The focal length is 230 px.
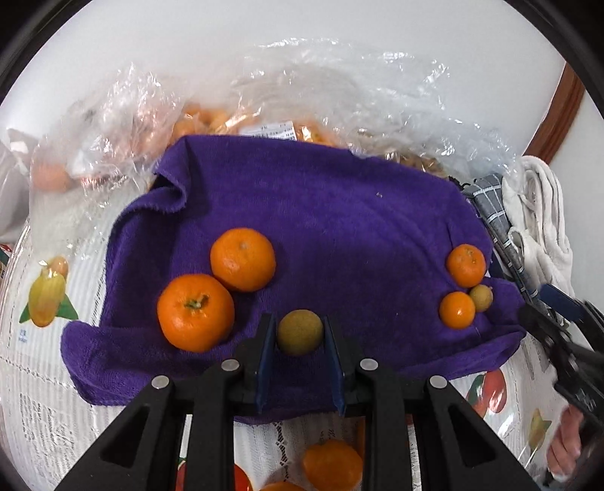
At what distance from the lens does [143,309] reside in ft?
0.354

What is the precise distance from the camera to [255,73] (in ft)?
0.647

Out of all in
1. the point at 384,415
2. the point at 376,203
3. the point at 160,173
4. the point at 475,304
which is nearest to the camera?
the point at 384,415

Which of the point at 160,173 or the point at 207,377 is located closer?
the point at 207,377

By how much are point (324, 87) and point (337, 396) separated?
0.296 m

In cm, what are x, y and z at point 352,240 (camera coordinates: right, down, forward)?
(4.4, -1.8, 18.8)

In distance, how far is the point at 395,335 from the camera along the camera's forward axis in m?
0.149

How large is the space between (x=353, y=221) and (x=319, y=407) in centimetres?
15.3

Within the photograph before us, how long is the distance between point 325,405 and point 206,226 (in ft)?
0.481

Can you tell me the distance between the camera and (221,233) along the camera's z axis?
16.4 cm

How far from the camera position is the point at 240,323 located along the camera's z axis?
131 mm

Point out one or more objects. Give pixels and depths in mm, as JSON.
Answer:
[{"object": "small greenish-brown fruit", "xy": [300, 332], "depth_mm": 105}, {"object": "purple towel", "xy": [340, 227], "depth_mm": 193}]

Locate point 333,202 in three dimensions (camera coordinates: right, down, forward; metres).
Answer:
(0.033, -0.055, 0.209)

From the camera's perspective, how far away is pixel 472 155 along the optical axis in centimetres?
22.0

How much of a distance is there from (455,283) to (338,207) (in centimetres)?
13.4

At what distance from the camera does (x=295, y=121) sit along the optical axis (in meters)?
0.214

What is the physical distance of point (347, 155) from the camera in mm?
210

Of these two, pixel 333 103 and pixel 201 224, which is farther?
pixel 333 103
